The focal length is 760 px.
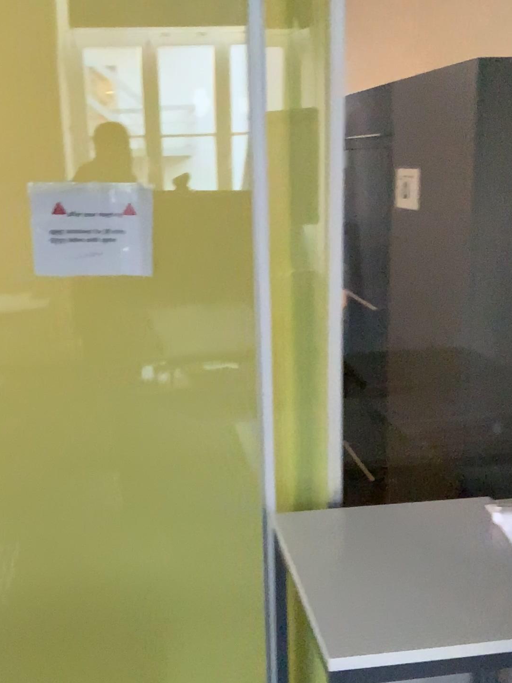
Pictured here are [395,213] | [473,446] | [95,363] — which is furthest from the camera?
[395,213]

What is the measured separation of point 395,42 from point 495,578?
3.41 m

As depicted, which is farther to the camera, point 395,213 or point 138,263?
point 395,213

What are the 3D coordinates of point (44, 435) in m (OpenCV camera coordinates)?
(-0.55, 0.24, 1.98)

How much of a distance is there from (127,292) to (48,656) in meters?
1.06

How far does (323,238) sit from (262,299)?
23 centimetres

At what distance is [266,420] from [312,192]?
606 mm

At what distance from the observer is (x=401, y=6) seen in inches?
166

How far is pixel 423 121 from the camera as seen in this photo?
248 centimetres

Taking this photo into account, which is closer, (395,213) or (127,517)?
(127,517)

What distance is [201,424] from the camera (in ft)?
6.69

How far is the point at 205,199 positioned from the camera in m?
1.90

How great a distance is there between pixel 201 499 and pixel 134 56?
116 centimetres

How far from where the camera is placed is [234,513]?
2122 millimetres

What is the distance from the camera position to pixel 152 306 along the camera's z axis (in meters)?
1.94

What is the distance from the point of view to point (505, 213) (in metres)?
2.21

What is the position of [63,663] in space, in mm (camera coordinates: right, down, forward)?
(-544, 907, 2143)

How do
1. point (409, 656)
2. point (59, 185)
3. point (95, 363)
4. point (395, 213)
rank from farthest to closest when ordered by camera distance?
point (395, 213) → point (95, 363) → point (59, 185) → point (409, 656)

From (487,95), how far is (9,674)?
2092mm

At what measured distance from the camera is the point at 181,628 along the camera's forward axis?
2.18m

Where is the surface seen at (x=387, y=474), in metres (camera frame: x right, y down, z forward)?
(0.51, 0.51, 2.96)

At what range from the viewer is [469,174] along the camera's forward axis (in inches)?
86.3
